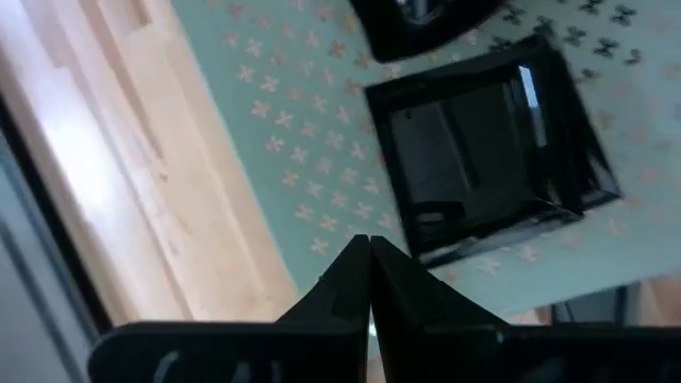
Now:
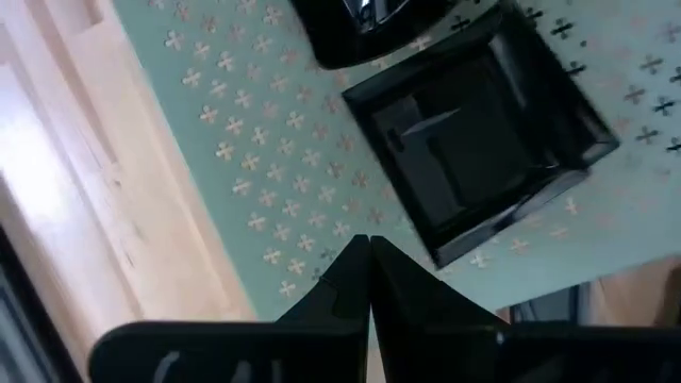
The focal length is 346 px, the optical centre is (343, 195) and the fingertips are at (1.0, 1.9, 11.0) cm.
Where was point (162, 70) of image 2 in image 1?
[217, 67]
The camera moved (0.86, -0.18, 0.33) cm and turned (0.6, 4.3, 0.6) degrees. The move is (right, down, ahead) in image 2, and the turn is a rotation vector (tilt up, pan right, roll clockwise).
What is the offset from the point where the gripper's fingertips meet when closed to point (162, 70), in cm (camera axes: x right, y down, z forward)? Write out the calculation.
In image 1: (217, 67)
Lens distortion: small
Corrected for the turn = (217, 67) rotated by (-0.6, -4.3, -0.6) degrees = (186, 69)
Disparity in x = 186 - 162 = 24 px
Pixels from centre = 186 - 343 = -157 px
Depth = (focal length · move right - pixels from centre · move ahead) / disparity = (346 · 0.86 - (-157) · 0.33) / 24 = (297.56 - (-51.81)) / 24 = 349.37 / 24 = 14.6 cm
Right of the camera = (x - centre x) · depth / focal length = (162 - 343) · 14.6 / 346 = -7.6 cm
Down from the camera = (y - centre y) · depth / focal length = (70 - 195) · 14.6 / 346 = -5.3 cm
Offset = (right, down, depth) - fingertips = (-7.6, -5.3, 14.6) - (1.0, 1.9, 11.0) = (-8.6, -7.2, 3.6) cm
Would the fingertips close on that exact spot? no
